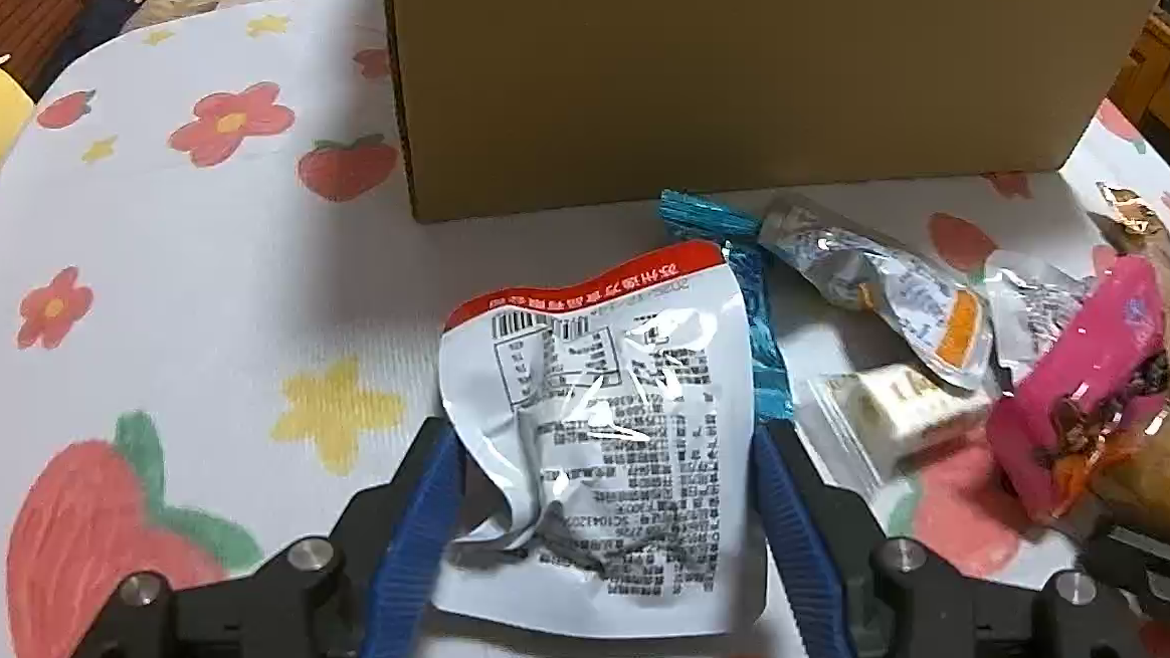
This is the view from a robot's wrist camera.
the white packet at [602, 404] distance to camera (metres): 0.111
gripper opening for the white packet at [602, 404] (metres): 0.054
